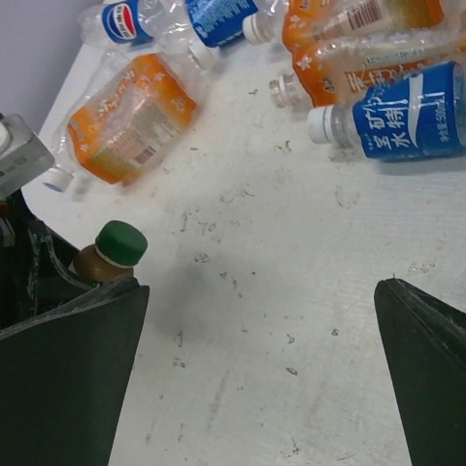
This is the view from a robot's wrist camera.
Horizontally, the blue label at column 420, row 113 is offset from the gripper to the right.
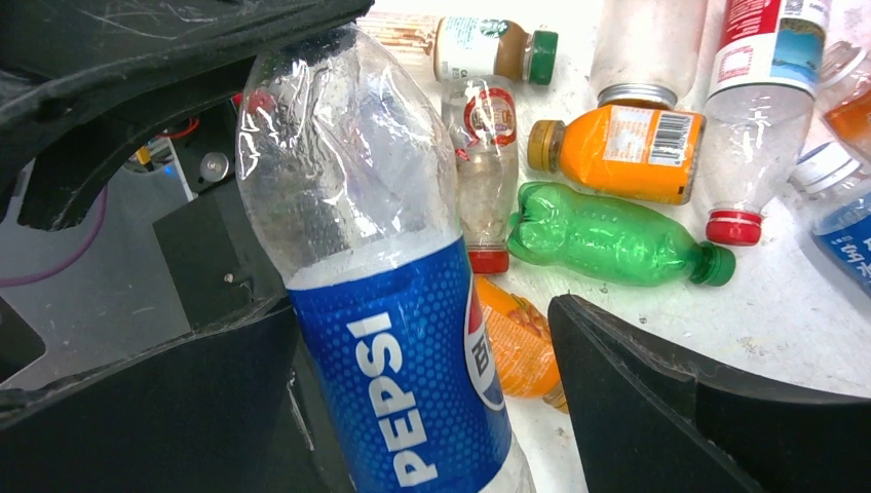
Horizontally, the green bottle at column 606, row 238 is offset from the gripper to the right.
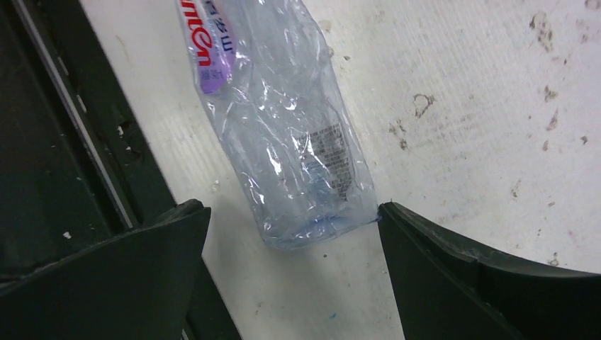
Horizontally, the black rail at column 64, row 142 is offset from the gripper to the left.
